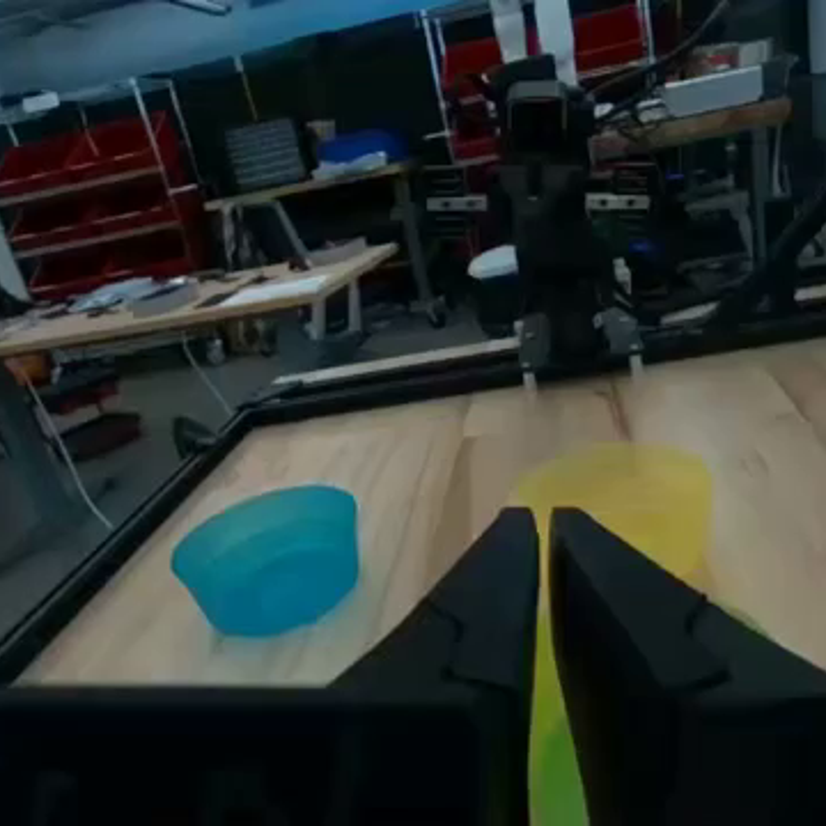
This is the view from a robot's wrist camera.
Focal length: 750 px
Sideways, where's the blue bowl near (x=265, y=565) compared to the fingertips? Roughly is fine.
Left: 154 mm

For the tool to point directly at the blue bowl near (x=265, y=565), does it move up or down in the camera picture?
Down

